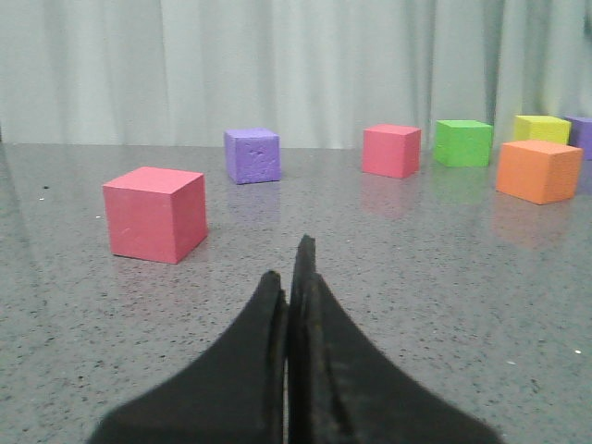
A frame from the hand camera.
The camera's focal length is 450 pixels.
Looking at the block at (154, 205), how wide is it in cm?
7.9
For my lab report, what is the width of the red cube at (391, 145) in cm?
7.7
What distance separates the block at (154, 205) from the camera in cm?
35.4
